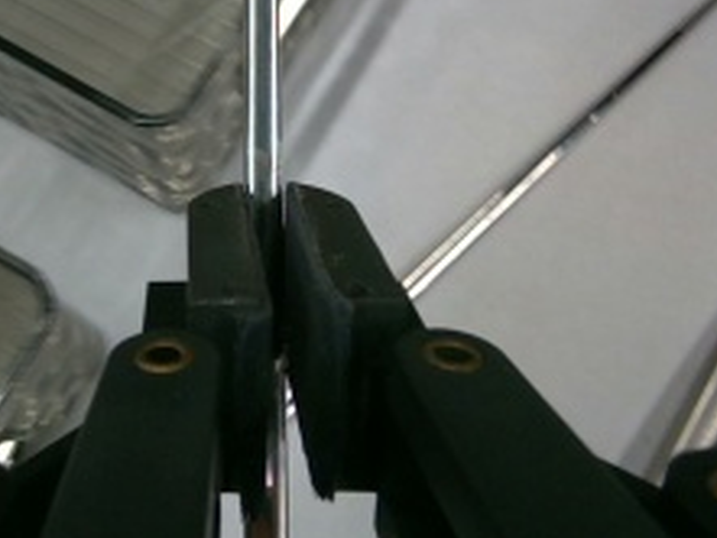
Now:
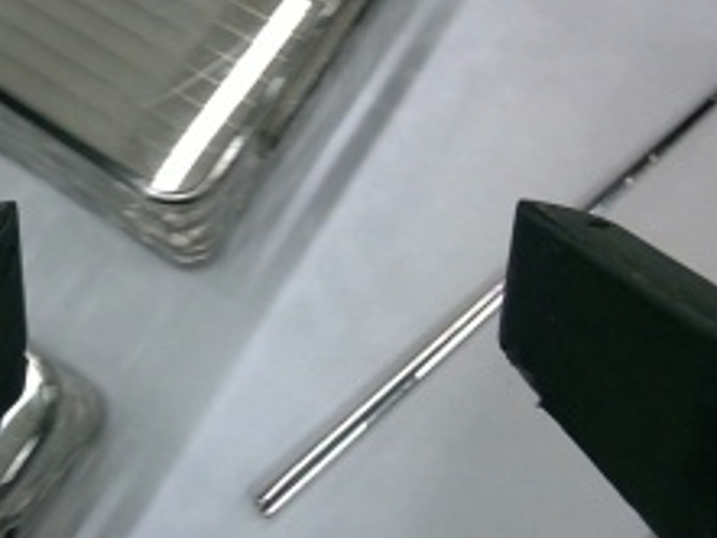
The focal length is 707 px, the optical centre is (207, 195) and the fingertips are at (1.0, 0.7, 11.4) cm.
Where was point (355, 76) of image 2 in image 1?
[334, 25]
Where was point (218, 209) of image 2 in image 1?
[201, 140]
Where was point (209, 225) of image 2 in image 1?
[193, 158]
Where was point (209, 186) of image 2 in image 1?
[187, 107]
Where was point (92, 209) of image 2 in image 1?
[86, 159]
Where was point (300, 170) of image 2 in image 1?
[284, 116]
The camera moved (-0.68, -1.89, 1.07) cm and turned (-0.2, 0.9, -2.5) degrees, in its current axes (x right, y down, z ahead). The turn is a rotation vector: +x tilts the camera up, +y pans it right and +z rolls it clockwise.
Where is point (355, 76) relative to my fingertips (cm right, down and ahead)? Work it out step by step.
Same point in image 1: (334, 25)
Lens distortion: small
With the camera's turn undone = (334, 25) rotated by (0.2, -0.9, 2.5) degrees = (330, 28)
Shift in y = 28 - 76 = -48 px
Pixels from centre = 28 - 195 = -167 px
Depth = (focal length × move down - pixels from centre × move ahead) / shift = (707 × (-1.89) - (-167) × 1.07) / (-48) = (-1336.23 - (-178.69)) / (-48) = -1157.54 / (-48) = 24.1 cm
Right of the camera = (x - centre x) × depth / focal length = (355 - 207) × 24.1 / 707 = 5.0 cm
Down from the camera = (y - centre y) × depth / focal length = (76 - 195) × 24.1 / 707 = -4.1 cm
Offset = (right, down, depth) - fingertips = (5.0, -4.1, 24.1) - (1.0, 0.7, 11.4) = (4.0, -4.8, 12.7) cm
Between the fingers? no
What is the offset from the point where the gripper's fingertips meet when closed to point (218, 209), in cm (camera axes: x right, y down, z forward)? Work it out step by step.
Same point in image 1: (201, 140)
Lens distortion: small
With the camera's turn undone = (201, 140) rotated by (0.2, -0.9, 2.5) degrees = (192, 137)
Shift in y = 137 - 209 = -72 px
Pixels from centre = 137 - 195 = -58 px
Depth = (focal length × move down - pixels from centre × move ahead) / shift = (707 × (-1.89) - (-58) × 1.07) / (-72) = (-1336.23 - (-62.06)) / (-72) = -1274.17 / (-72) = 17.7 cm
Right of the camera = (x - centre x) × depth / focal length = (218 - 207) × 17.7 / 707 = 0.3 cm
Down from the camera = (y - centre y) × depth / focal length = (209 - 195) × 17.7 / 707 = 0.4 cm
Offset = (right, down, depth) - fingertips = (0.3, 0.4, 17.7) - (1.0, 0.7, 11.4) = (-0.7, -0.3, 6.3) cm
Between the fingers? no
